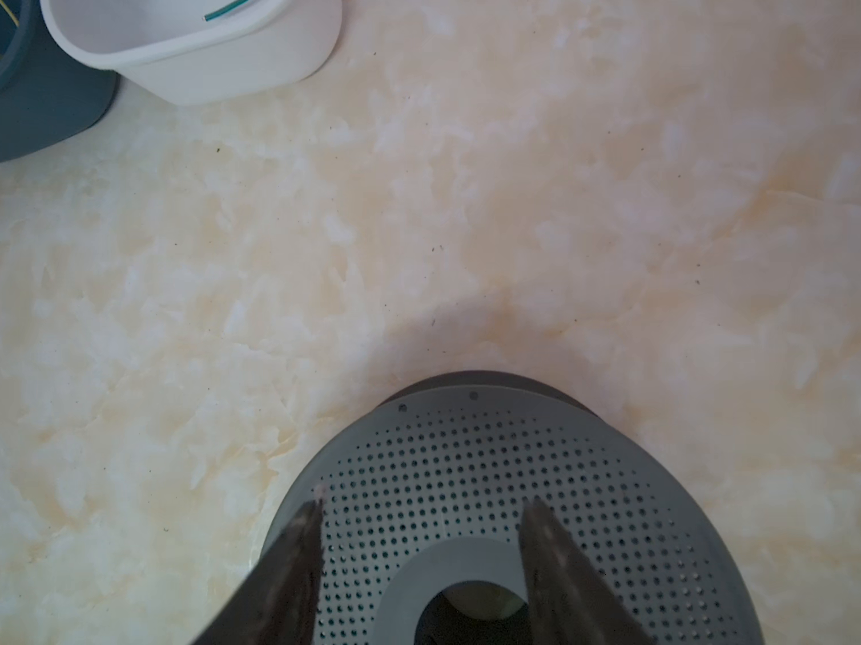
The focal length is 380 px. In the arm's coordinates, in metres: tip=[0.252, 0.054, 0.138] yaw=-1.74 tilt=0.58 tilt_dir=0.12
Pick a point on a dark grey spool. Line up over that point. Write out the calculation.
Dark grey spool: pixel (497, 453)
Going straight down, the gripper lands at: (444, 450)
Error right in the image ~ 0.020 m
Error up in the image ~ 0.000 m
Image right, in the arm's axes = (cos(yaw), sin(yaw)) = (cos(-1.74), sin(-1.74)) = (-0.168, -0.986)
Image up, in the arm's axes = (-sin(yaw), cos(yaw)) = (0.986, -0.168)
Move = error right * image right + error up * image up = 0.020 * (-0.168, -0.986) + 0.000 * (0.986, -0.168) = (-0.003, -0.020) m
Goal = tip + move = (0.252, 0.054) + (-0.003, -0.020) = (0.249, 0.034) m
Distance to move = sqrt((-0.003)**2 + (-0.020)**2) = 0.02022 m
Lined up to begin with (within 0.02 m)? 0.02022 >= 0.02, so no
